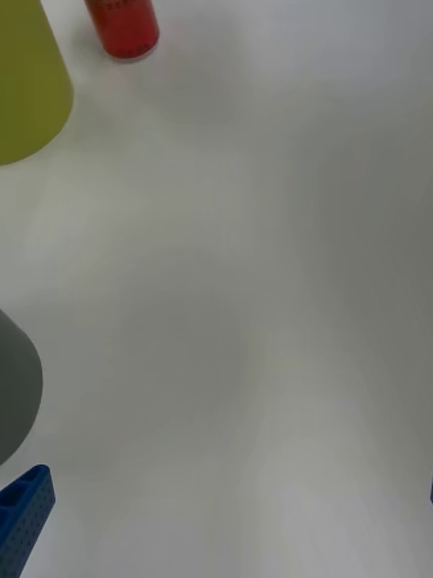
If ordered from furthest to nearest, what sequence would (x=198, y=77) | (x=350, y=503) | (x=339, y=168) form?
1. (x=198, y=77)
2. (x=339, y=168)
3. (x=350, y=503)

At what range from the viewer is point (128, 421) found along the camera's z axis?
0.420 metres

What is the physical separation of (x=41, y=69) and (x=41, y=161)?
0.088 metres

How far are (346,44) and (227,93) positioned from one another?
0.133 meters

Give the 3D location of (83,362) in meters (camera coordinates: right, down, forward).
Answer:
(-0.113, 0.063, 0.448)

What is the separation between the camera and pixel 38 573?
38.7cm

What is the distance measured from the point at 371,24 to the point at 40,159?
1.217 ft

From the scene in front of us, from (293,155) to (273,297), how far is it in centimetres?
14.8

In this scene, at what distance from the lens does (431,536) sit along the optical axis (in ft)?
1.144

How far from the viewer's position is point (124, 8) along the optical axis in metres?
0.533

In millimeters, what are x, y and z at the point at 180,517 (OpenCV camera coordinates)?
(-28, 175, 384)

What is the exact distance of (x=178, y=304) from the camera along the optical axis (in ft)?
1.485

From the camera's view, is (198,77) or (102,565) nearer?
(102,565)

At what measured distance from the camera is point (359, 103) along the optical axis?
1.680ft

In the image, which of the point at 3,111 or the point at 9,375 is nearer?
the point at 9,375

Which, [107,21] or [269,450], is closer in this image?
[269,450]

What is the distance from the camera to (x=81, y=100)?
576 millimetres

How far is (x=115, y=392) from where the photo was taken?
431 millimetres

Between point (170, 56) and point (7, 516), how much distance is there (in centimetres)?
53.5

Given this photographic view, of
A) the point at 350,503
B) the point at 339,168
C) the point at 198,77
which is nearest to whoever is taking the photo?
the point at 350,503

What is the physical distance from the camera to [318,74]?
0.535 metres

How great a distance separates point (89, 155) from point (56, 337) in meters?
0.194

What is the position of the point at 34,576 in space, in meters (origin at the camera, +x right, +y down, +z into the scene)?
(-0.139, 0.220, 0.387)
